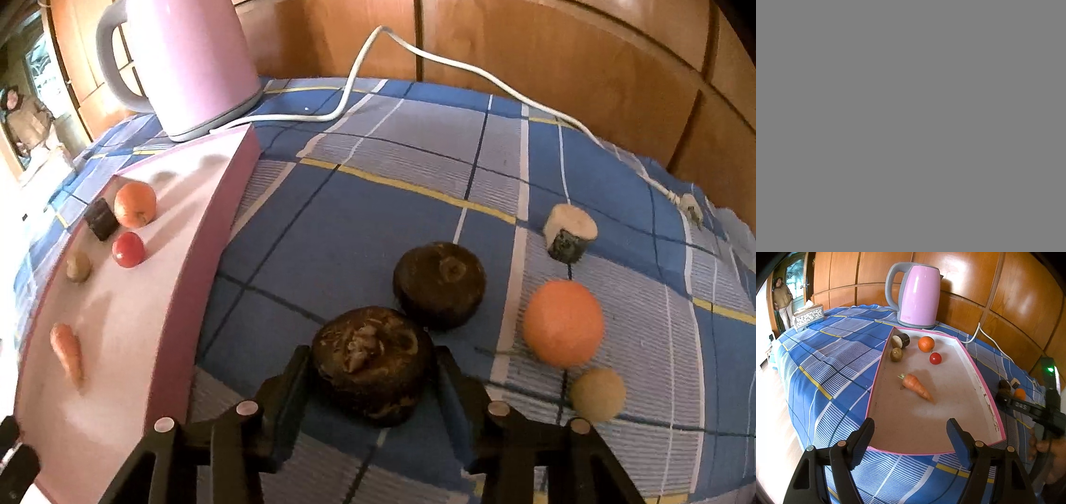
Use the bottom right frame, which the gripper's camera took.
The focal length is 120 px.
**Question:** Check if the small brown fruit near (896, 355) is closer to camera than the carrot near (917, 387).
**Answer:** no

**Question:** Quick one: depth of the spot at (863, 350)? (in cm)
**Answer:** 25.7 centimeters

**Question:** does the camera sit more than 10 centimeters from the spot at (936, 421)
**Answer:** yes

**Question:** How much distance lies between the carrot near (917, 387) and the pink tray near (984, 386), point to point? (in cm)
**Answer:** 13.0 centimeters

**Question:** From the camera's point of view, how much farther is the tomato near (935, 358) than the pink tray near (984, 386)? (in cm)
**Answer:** 4.4 centimeters

